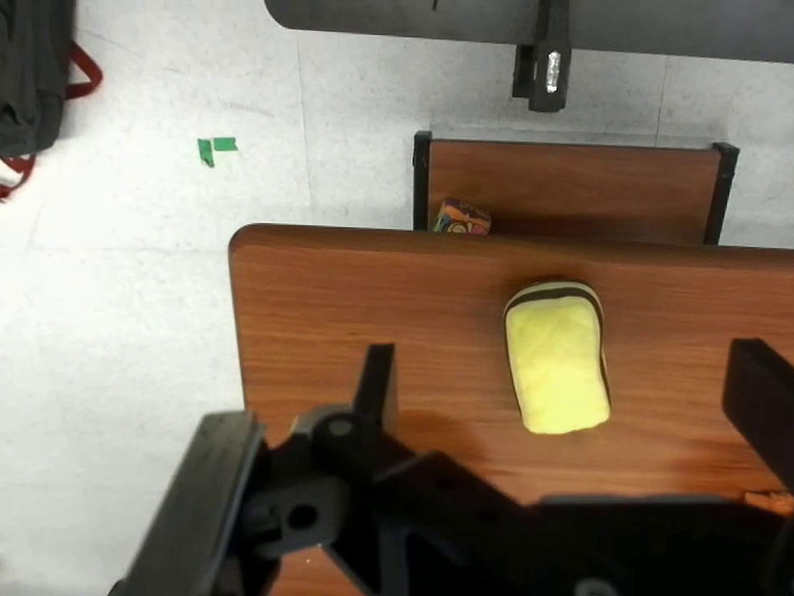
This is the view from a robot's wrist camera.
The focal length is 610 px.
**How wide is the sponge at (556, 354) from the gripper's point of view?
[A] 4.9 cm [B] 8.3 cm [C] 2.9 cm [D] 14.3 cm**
A

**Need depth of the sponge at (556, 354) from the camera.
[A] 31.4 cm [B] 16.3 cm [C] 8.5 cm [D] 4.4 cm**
A

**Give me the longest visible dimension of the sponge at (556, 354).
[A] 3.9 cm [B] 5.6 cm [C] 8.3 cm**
C

